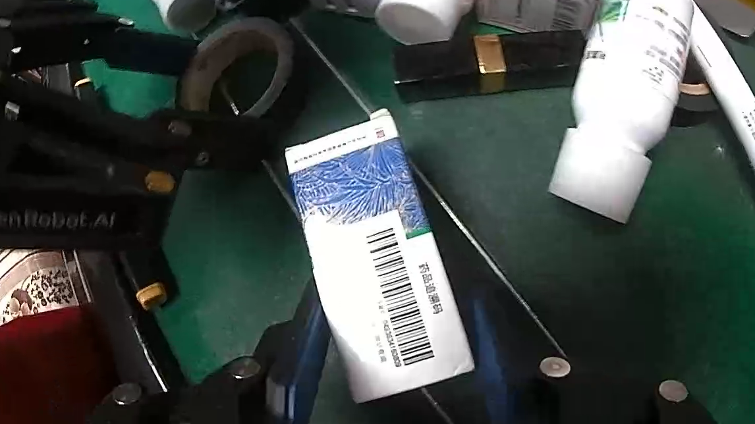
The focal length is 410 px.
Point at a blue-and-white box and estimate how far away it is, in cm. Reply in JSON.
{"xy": [385, 291], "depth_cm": 10.0}
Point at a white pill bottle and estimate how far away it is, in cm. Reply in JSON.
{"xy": [626, 92], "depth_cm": 9.4}
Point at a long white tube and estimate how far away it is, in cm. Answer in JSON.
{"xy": [732, 92], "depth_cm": 10.1}
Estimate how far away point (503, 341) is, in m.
0.086
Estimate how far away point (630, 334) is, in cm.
11.5
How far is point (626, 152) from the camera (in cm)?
9.6
